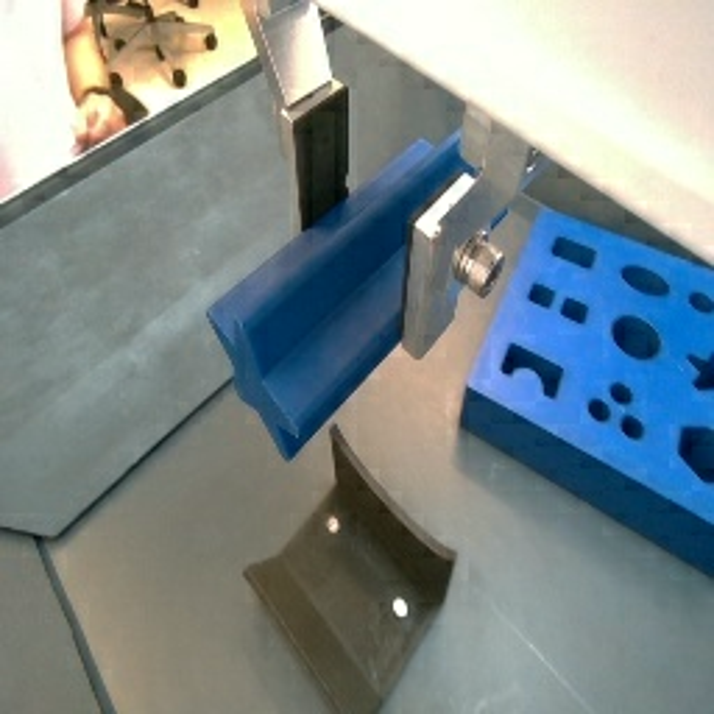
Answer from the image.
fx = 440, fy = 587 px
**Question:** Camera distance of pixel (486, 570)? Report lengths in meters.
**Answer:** Approximately 0.360m

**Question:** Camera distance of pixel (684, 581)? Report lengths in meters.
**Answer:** Approximately 0.348m

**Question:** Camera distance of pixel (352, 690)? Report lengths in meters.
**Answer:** Approximately 0.303m

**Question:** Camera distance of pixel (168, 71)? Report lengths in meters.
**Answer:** Approximately 2.022m

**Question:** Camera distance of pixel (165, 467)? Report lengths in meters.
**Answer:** Approximately 0.424m

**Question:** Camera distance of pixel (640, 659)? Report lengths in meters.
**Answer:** Approximately 0.322m

